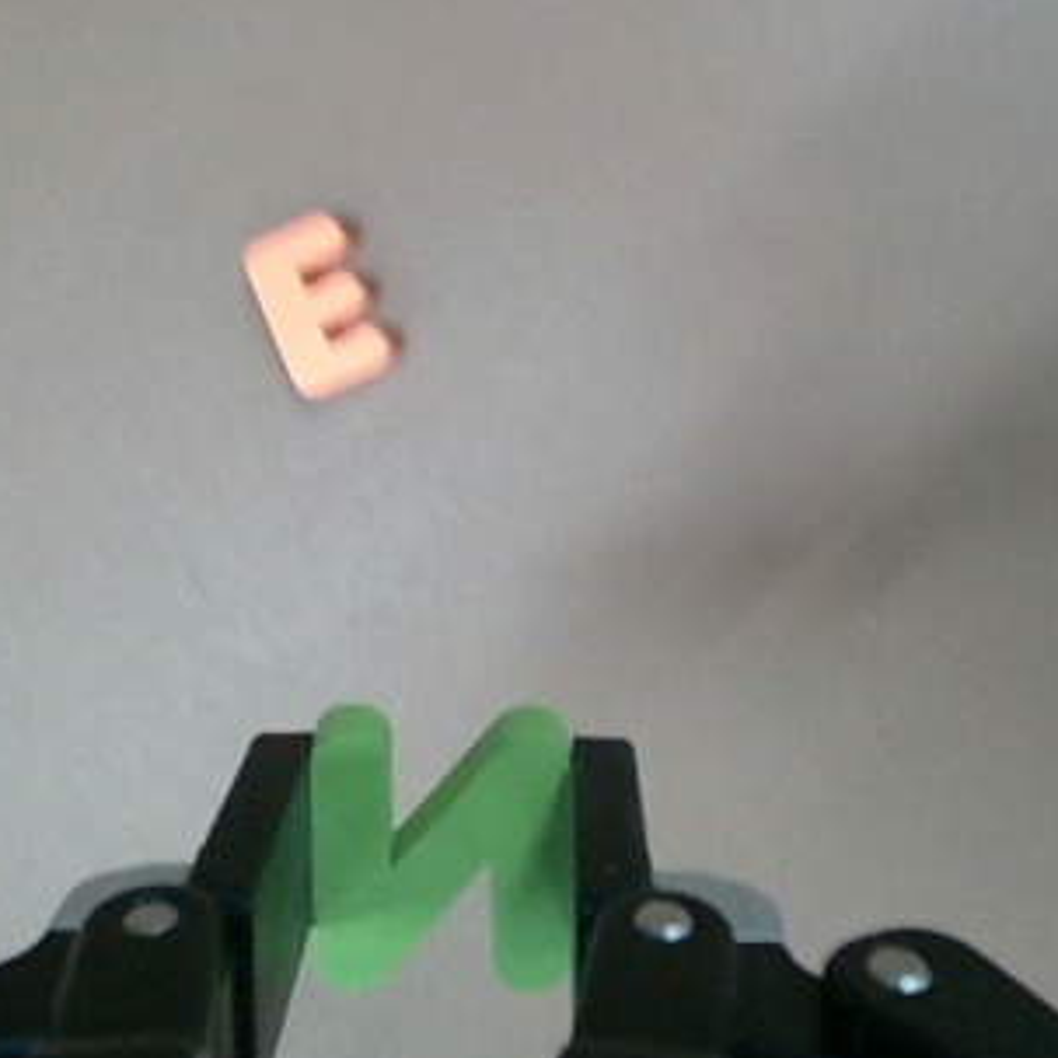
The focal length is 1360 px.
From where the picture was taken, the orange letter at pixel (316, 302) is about 26 centimeters away.
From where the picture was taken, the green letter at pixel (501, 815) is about 15 centimeters away.
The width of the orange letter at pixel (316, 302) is 2 centimeters.
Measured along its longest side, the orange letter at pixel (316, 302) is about 3 centimeters.
